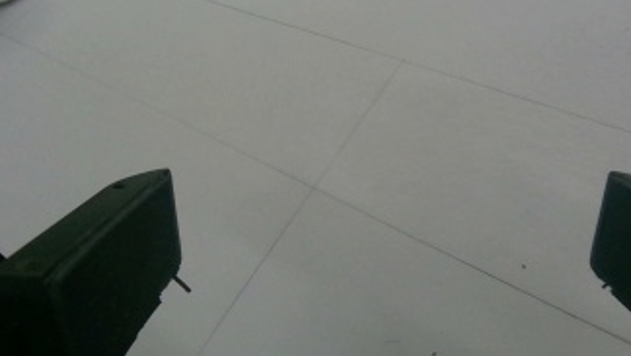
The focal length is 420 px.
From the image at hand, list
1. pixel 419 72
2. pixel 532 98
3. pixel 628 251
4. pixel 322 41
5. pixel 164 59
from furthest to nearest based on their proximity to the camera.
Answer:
pixel 164 59
pixel 322 41
pixel 419 72
pixel 532 98
pixel 628 251

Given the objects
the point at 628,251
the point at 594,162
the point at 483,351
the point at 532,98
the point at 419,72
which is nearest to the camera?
the point at 628,251

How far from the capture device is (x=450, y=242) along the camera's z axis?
0.181m

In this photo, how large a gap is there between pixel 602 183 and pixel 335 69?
0.489 ft

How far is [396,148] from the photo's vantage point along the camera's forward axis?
21.0cm

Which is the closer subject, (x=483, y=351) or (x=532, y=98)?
(x=483, y=351)

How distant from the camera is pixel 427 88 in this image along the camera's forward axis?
224 millimetres

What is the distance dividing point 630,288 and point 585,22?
0.198m

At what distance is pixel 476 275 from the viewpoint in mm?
172

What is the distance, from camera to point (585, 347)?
0.150 metres

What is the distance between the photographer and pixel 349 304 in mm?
179

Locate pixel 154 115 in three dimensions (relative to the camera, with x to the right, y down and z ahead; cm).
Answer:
(-9.6, -3.8, 26.0)

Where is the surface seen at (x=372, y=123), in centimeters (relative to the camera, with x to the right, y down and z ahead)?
(3.1, -2.9, 22.1)

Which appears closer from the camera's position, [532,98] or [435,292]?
[435,292]

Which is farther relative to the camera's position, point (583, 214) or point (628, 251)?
point (583, 214)

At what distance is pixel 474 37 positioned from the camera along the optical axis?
0.234 m

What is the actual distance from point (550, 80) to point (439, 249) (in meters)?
0.109

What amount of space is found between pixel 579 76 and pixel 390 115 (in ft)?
0.323

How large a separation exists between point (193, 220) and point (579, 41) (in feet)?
0.737

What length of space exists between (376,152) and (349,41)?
83 mm

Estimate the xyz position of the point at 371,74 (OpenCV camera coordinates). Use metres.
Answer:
(0.032, -0.059, 0.238)

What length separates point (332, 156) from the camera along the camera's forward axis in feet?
0.712

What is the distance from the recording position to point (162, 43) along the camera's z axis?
29.3 cm
